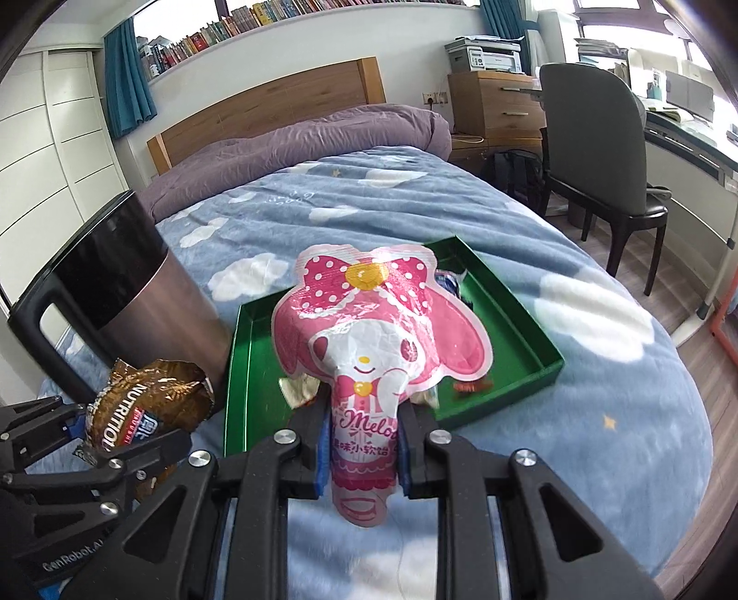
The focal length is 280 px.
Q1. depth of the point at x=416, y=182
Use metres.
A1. I'd say 0.590m.

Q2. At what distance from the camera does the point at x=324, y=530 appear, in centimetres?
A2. It's about 16.1cm away.

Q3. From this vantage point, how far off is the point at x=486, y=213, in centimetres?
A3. The point at x=486, y=213 sits about 42.7cm away.

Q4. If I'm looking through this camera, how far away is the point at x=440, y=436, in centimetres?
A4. The camera is 7.6cm from the point at x=440, y=436.

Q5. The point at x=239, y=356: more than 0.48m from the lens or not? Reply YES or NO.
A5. NO

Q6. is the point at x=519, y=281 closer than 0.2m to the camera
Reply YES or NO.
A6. NO

